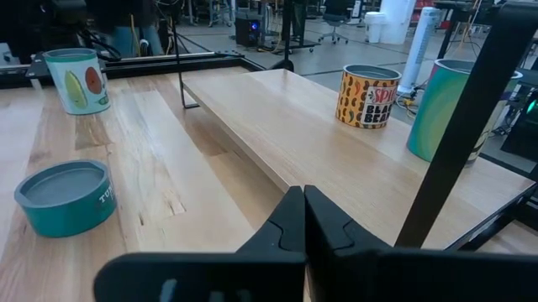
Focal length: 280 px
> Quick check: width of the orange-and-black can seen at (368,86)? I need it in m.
0.06
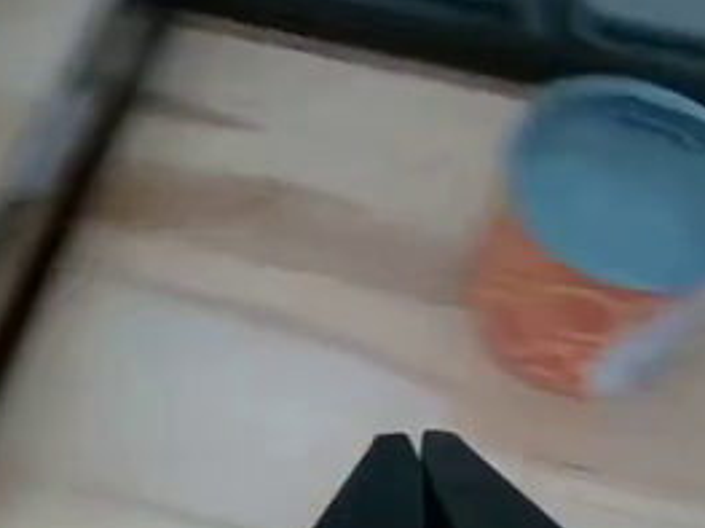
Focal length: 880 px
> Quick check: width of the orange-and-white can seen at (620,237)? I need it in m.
0.09
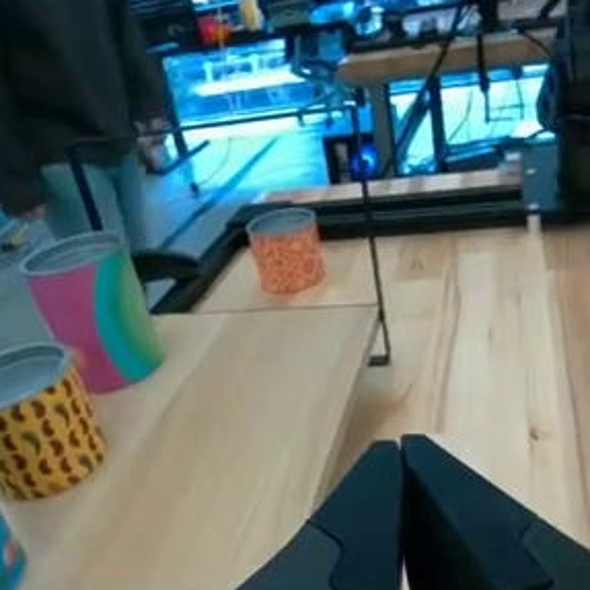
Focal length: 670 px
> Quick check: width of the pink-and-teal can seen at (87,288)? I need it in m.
0.06
